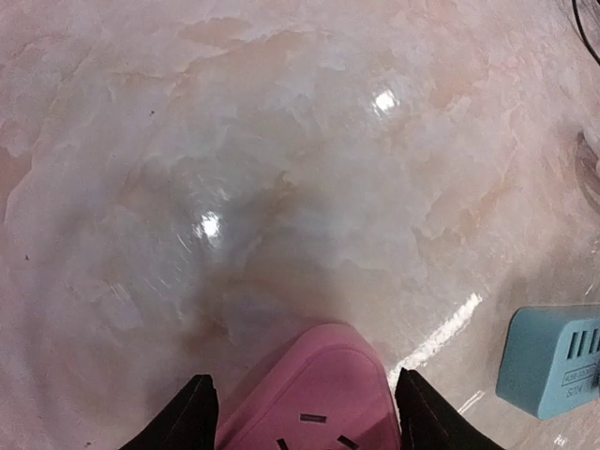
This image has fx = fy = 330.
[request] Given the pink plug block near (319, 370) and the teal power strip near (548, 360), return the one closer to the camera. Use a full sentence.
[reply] In this photo, of the pink plug block near (319, 370) and the teal power strip near (548, 360), the one closer to the camera is the pink plug block.
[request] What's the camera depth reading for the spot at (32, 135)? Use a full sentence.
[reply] The spot at (32, 135) sits 10.0 cm from the camera.
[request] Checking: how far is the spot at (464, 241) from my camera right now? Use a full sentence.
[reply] Looking through the camera, the spot at (464, 241) is about 13.1 cm away.
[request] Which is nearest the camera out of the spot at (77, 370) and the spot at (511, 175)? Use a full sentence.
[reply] Checking the spot at (77, 370) against the spot at (511, 175), the one with less depth is the spot at (77, 370).
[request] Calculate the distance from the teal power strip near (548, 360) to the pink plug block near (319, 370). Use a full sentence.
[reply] Measured in 3D, the distance from the teal power strip near (548, 360) to the pink plug block near (319, 370) is 10.5 cm.
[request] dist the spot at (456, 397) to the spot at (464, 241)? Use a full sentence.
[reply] The real-world distance between the spot at (456, 397) and the spot at (464, 241) is approximately 7.4 cm.
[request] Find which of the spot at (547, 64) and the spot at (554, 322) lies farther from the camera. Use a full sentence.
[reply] Of the spot at (547, 64) and the spot at (554, 322), the camera is farther from the spot at (547, 64).
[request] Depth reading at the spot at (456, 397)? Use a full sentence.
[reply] Relative to the camera, the spot at (456, 397) sits at a depth of 12.9 cm.
